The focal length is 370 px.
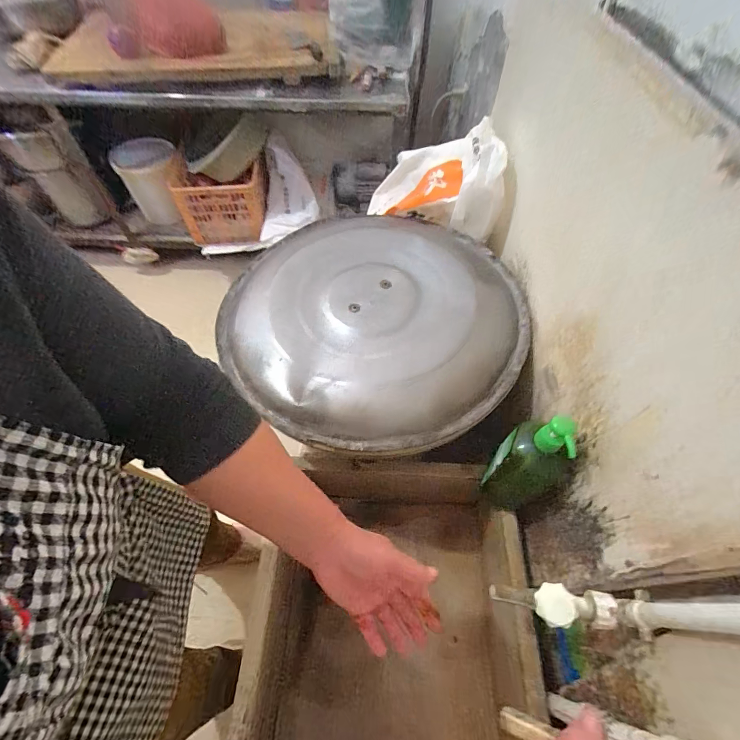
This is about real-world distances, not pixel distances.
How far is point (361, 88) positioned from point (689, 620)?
1.67m

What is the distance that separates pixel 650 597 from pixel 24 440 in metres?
0.55

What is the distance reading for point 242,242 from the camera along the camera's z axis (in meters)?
1.73

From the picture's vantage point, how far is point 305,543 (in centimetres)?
36.0

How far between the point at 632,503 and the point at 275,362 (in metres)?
0.57

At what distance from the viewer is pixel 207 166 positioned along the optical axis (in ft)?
5.13

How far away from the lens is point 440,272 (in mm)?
801

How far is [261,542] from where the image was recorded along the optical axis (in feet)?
3.54

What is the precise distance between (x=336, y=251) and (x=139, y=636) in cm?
75.8

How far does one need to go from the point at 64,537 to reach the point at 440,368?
0.57 metres

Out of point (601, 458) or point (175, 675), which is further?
point (175, 675)

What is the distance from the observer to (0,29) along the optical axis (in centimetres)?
168.9

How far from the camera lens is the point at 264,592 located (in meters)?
1.07

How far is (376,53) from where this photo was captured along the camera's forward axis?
1.53 meters

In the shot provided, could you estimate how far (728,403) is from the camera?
12.66 inches

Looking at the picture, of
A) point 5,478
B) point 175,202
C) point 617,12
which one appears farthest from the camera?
point 175,202

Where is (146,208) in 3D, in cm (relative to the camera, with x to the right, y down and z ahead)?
(-112.8, -81.4, 184.4)

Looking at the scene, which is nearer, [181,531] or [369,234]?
[181,531]

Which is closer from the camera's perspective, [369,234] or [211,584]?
[369,234]

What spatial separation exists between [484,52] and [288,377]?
5.292ft

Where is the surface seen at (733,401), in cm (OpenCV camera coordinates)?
(31.5, 2.7, 31.7)

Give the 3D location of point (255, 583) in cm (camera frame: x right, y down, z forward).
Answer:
(-33.8, 63.2, 108.4)

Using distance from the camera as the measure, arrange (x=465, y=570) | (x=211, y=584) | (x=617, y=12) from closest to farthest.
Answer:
1. (x=617, y=12)
2. (x=465, y=570)
3. (x=211, y=584)
